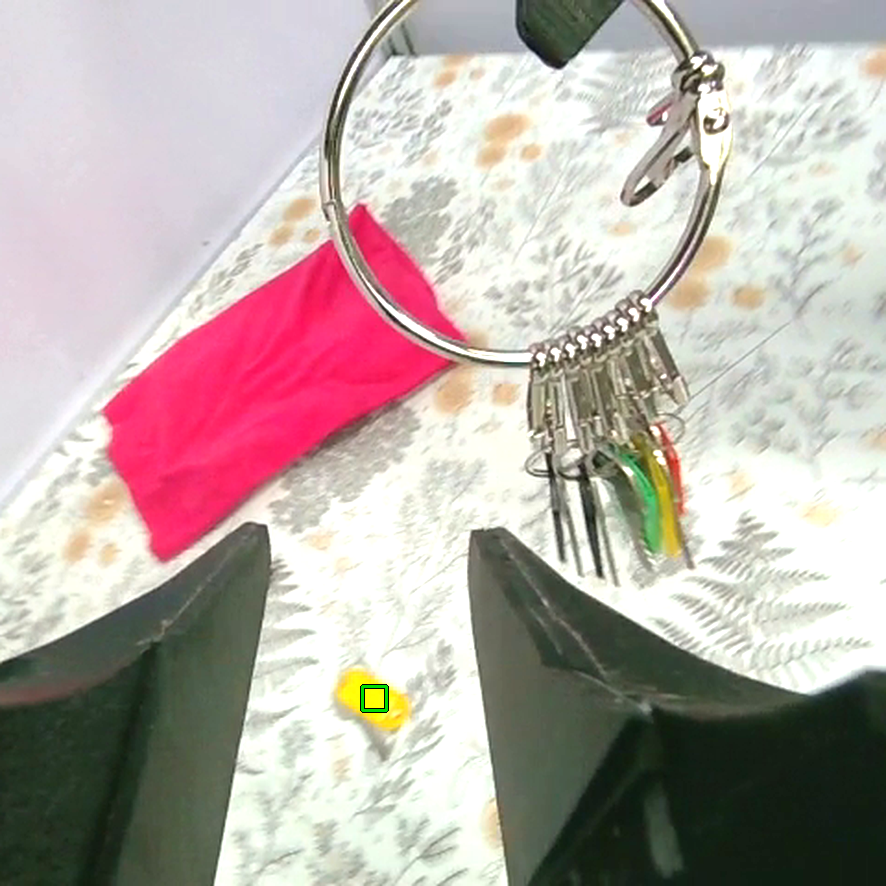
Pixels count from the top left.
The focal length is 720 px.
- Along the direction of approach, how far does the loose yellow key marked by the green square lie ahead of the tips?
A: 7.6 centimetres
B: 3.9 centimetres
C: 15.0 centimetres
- A
